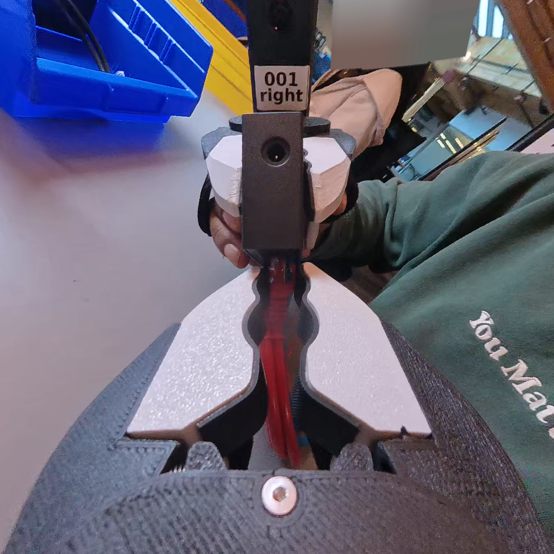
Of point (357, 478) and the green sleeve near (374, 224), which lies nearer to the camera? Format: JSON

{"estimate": "point (357, 478)"}

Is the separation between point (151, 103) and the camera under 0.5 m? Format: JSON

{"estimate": true}

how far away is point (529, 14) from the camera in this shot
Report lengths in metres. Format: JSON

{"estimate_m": 3.945}

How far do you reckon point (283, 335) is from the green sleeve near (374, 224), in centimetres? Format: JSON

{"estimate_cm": 32.2}

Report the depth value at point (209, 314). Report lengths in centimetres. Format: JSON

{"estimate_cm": 9.8}

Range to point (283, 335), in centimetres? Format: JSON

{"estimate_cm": 12.6}

